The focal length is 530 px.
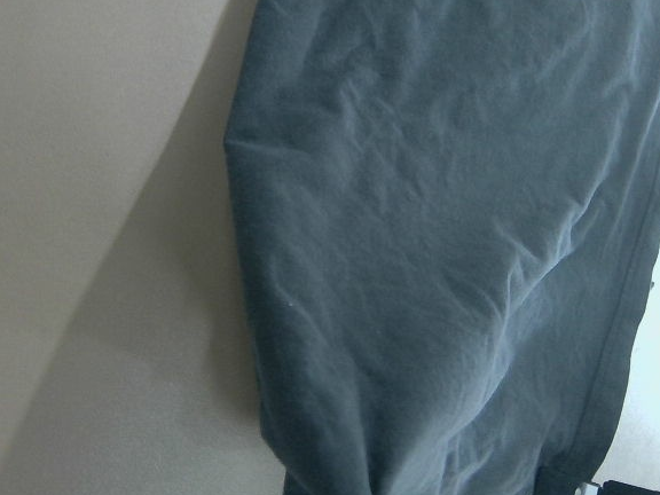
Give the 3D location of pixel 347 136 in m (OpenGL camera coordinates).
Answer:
(0.008, 0.049, -0.238)

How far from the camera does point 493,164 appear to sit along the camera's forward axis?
0.297 m

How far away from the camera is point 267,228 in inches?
8.50

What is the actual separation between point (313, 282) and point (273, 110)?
73mm

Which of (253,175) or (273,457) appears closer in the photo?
(253,175)

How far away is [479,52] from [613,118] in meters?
0.135

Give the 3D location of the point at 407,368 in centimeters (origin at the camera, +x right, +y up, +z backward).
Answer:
(3.5, -5.4, -23.9)

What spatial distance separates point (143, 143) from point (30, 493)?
0.128m

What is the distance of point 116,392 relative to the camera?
196mm

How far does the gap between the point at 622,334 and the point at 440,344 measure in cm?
21.4

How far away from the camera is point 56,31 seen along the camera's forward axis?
0.565ft

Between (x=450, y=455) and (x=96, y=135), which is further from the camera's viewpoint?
(x=450, y=455)

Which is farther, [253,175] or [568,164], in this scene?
[568,164]

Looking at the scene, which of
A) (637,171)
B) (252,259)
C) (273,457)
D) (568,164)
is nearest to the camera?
(252,259)

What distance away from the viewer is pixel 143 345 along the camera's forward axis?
0.200 m

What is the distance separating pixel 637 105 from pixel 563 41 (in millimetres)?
96

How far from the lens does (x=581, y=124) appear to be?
1.112 ft

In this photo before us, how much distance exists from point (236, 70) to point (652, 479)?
498mm

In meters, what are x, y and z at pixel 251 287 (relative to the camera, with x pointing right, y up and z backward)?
(-0.031, -0.016, -0.212)

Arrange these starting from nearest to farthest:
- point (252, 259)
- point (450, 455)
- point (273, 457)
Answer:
point (252, 259) < point (273, 457) < point (450, 455)

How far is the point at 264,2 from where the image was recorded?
8.37 inches

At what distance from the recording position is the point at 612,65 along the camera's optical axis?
35.1cm

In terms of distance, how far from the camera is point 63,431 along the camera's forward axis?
0.616 ft
